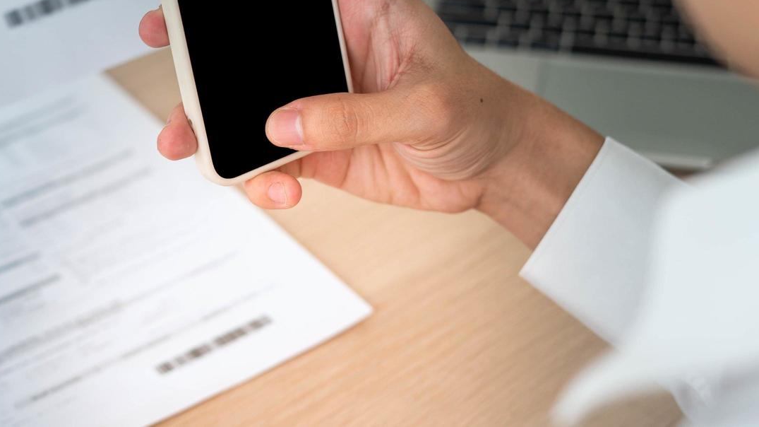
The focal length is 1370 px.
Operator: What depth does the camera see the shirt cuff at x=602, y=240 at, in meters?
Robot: Estimated at 0.54 meters.
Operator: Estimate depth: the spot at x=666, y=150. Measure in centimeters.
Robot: Close to 62 centimeters.
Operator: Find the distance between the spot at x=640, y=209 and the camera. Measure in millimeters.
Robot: Roughly 538 millimeters.
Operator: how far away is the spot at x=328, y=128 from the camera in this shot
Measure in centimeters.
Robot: The camera is 50 centimeters from the spot at x=328, y=128.
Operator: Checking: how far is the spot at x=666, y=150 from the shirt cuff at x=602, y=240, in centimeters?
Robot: About 10 centimeters.
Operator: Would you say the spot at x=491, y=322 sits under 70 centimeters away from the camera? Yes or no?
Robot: Yes
